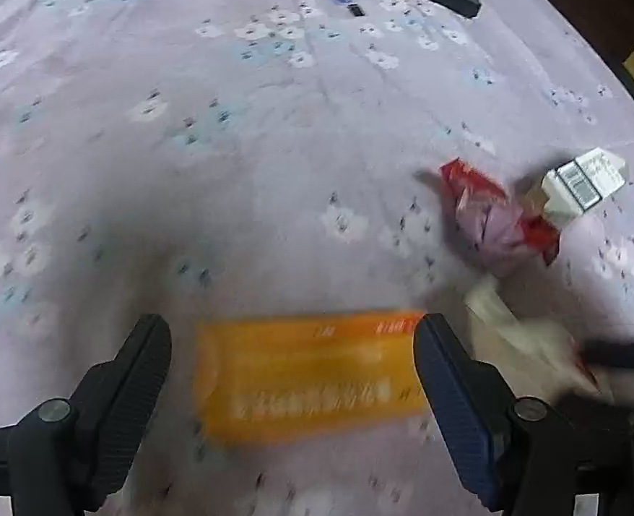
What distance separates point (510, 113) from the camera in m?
0.32

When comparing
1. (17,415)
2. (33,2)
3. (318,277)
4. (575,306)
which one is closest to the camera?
(17,415)

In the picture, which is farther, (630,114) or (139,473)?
(630,114)

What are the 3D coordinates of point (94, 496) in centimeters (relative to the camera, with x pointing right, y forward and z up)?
(-3.9, 6.5, -4.5)

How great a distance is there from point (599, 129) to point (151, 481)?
1.427 ft

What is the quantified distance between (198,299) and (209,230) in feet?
0.13

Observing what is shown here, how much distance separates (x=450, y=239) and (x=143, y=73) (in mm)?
229

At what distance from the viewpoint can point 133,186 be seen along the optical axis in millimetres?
228

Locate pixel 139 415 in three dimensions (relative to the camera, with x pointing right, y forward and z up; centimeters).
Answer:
(-3.9, 9.0, -3.6)

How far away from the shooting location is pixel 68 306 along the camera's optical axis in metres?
0.19

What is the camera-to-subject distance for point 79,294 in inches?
7.65

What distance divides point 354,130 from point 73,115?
0.18m

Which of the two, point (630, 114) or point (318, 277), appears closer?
point (318, 277)

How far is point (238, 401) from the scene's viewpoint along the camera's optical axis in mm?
168

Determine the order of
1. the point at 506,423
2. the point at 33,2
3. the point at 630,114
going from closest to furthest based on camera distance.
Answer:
the point at 506,423
the point at 33,2
the point at 630,114

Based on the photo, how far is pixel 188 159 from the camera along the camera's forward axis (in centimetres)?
24.3

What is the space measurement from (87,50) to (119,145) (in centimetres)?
10.5

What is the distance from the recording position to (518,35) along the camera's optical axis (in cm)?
39.4

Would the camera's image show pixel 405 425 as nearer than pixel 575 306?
Yes

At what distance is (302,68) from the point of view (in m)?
0.30

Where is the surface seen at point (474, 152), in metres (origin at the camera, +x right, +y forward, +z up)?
(0.111, 0.291, 0.071)

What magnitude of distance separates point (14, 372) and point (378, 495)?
176 mm

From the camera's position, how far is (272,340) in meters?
0.18
